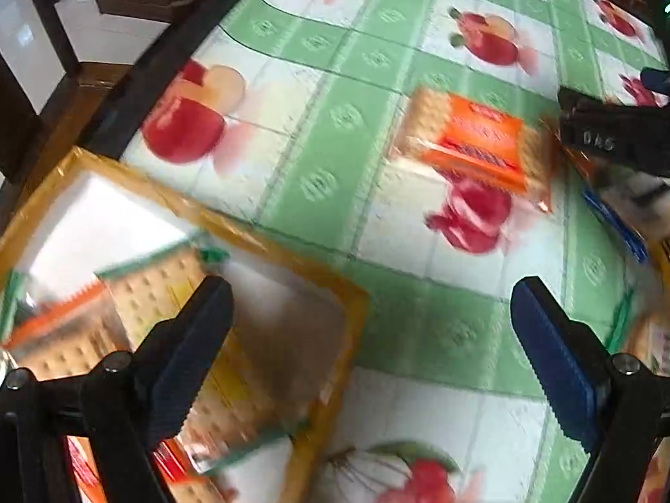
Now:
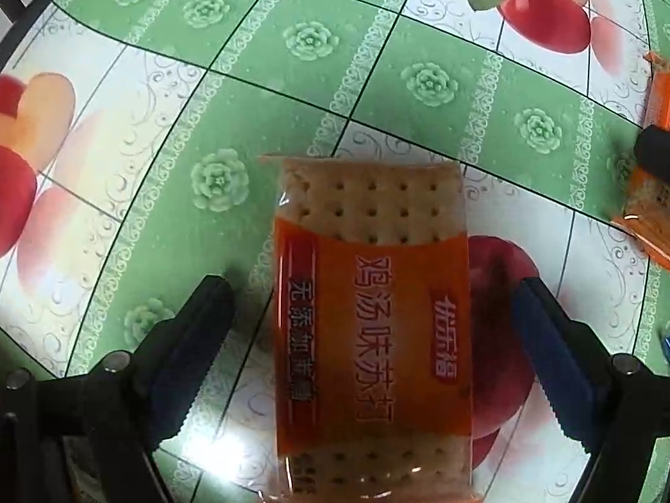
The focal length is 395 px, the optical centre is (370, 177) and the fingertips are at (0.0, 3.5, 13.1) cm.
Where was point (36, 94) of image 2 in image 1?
[215, 75]
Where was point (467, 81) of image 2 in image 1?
[454, 79]
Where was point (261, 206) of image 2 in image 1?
[369, 127]
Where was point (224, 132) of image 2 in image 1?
[343, 98]
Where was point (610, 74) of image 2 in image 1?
[530, 75]
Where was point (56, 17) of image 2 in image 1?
[221, 35]
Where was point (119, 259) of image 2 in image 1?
[294, 153]
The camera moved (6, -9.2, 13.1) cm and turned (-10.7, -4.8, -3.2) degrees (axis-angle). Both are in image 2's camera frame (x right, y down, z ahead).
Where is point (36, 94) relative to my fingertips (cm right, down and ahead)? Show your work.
Same point in image 1: (215, 75)
Lens distortion: too large to triangulate
Depth by eye: about 12.3 cm
Right of the camera: about -14.6 cm
Down from the camera: about -3.6 cm
Offset = (right, down, depth) - fingertips = (-14.6, -3.6, 12.3) - (0.0, 3.5, 13.1) = (-14.6, -7.1, -0.8) cm
Between the fingers? no
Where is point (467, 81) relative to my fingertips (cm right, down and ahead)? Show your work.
Same point in image 1: (454, 79)
Lens distortion: small
With the camera's turn undone = (454, 79) rotated by (10.7, 4.8, 3.2) degrees = (504, -1)
Shift in y = -1 - 81 = -82 px
Pixels from centre = -1 - 177 = -178 px
Depth = (focal length * move down - pixels from centre * move ahead) / shift = (395 * (-9.2) - (-178) * 13.1) / (-82) = (-3634 - (-2331.8)) / (-82) = -1302.2 / (-82) = 15.9 cm
Right of the camera: about 4.1 cm
Down from the camera: about -4.0 cm
Offset = (right, down, depth) - fingertips = (4.1, -4.0, 15.9) - (0.0, 3.5, 13.1) = (4.1, -7.5, 2.8) cm
Between the fingers? no
